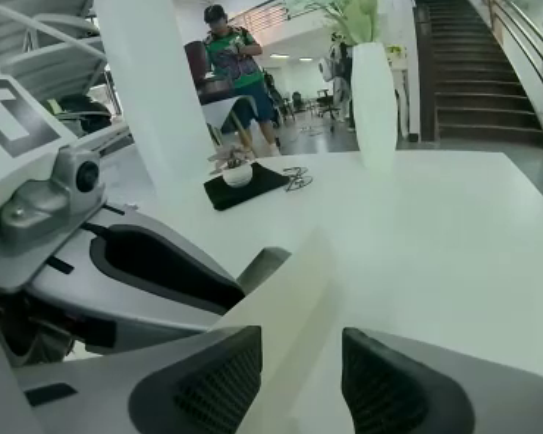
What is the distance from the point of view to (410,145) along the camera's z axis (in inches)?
74.64

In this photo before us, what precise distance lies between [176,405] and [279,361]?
11.4 centimetres

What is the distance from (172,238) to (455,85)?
121.92 inches

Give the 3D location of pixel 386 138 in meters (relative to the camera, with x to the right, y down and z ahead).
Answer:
(0.187, -0.132, 0.325)

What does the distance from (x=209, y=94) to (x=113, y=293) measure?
1.783 metres

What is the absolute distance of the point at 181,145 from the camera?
930 millimetres

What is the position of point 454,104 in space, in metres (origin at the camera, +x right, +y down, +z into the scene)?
(1.959, -1.265, 1.808)

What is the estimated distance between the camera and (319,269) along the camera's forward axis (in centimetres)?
20.6

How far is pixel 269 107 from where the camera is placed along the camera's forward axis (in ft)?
6.674

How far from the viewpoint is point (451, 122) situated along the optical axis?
1821 millimetres

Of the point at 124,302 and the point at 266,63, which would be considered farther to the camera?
the point at 266,63

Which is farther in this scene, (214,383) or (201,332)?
(201,332)

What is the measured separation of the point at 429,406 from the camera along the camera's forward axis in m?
0.039

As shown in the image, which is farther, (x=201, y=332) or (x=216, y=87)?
(x=216, y=87)

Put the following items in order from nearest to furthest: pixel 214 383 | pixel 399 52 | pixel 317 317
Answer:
pixel 214 383 < pixel 317 317 < pixel 399 52

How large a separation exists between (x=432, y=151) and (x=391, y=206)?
10.07 inches

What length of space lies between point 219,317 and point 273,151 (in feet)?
8.246

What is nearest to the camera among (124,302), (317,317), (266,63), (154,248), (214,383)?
(214,383)

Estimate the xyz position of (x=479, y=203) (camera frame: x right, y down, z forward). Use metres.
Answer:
(0.263, -0.020, 0.212)

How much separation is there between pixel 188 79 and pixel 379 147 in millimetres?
910

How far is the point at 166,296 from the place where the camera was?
0.100 meters

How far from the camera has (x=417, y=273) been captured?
165 millimetres

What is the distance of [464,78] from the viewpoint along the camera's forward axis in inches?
71.52
